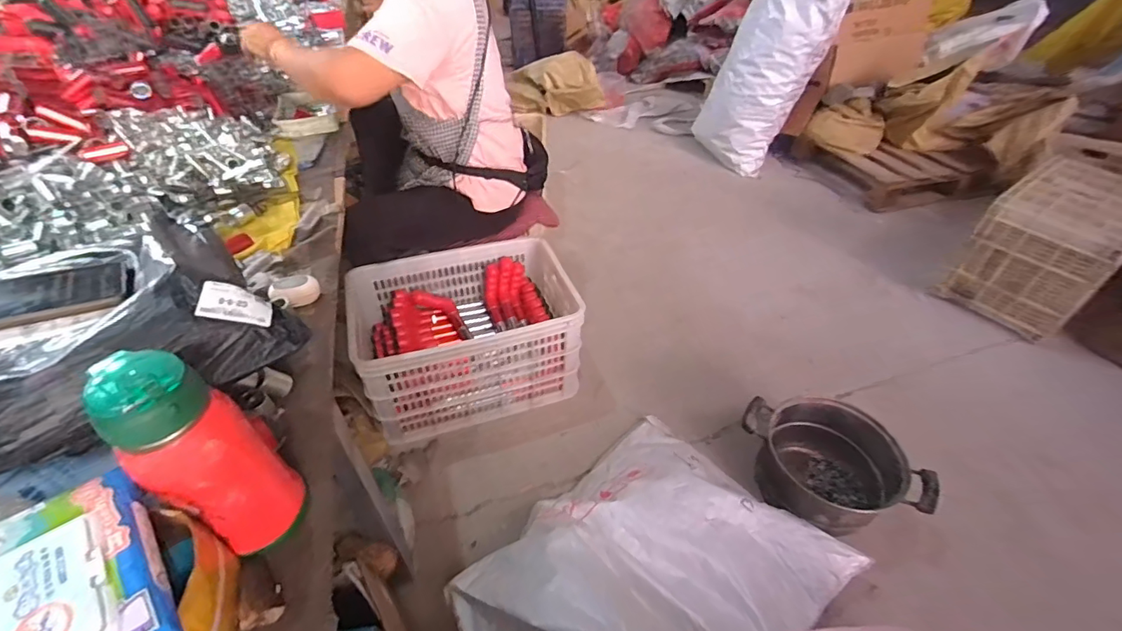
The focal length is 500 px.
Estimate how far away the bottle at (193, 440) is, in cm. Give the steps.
Edges: (88, 369), (291, 531)
Real size ≈ 20.7 cm
Size in pixels = √((291 − 88)² + (531 − 369)²) = 260 px
Distance = focal length × real size ÷ size in pixels = 500 × 20.7 ÷ 260 = 39.8 cm
